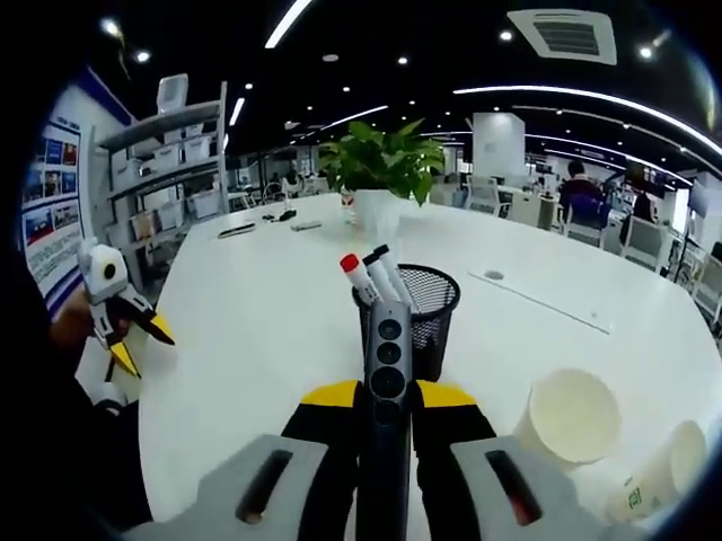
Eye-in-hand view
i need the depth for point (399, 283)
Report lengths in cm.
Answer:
21.4 cm
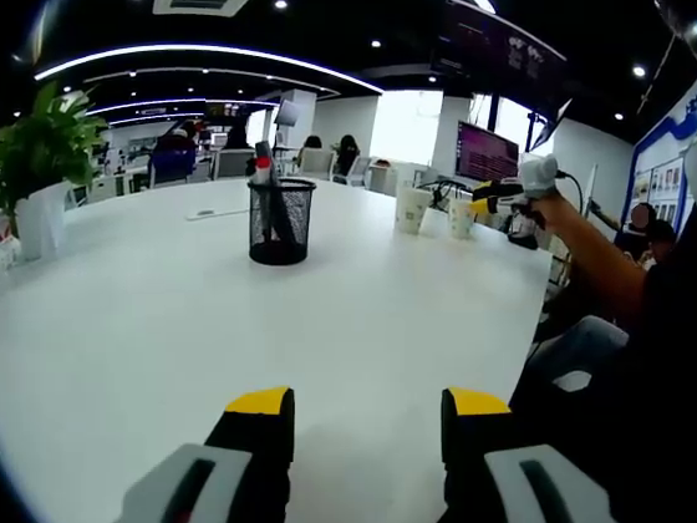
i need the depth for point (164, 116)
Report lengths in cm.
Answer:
449.5 cm
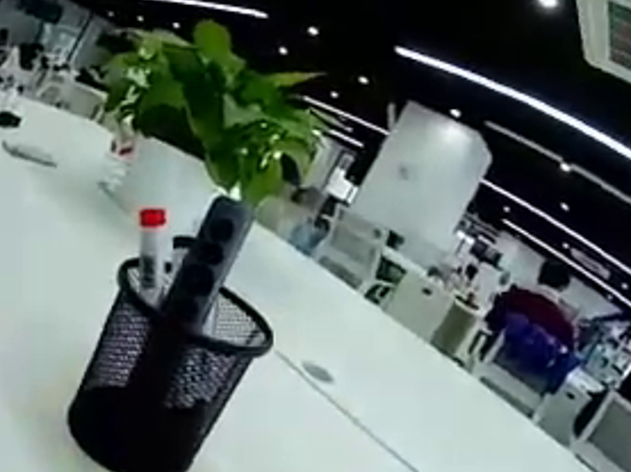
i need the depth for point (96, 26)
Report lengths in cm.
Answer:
526.6 cm
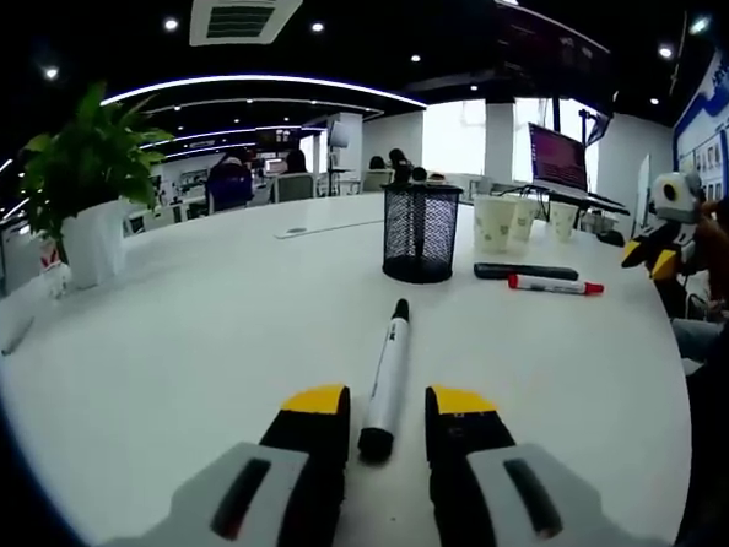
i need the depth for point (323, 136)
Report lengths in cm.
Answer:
551.9 cm
